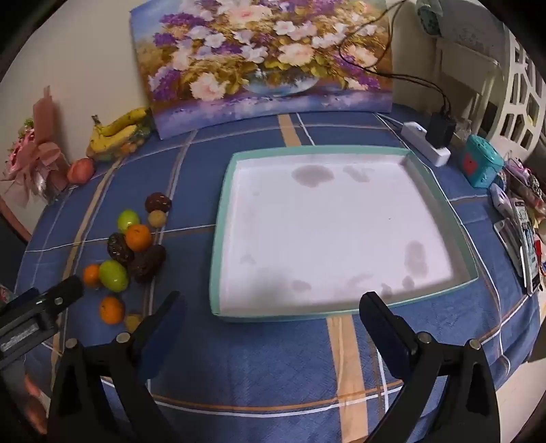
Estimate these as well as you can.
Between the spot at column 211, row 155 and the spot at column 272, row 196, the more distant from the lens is the spot at column 211, row 155.
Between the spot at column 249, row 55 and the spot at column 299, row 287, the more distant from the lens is the spot at column 249, row 55.
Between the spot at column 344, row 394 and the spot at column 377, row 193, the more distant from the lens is the spot at column 377, row 193.
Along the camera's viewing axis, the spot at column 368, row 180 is 277 millimeters out.
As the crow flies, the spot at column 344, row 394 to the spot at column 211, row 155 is 395 millimeters.
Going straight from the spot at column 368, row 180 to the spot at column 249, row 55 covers 354 millimeters.
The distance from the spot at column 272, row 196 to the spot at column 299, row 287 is 127 millimeters.
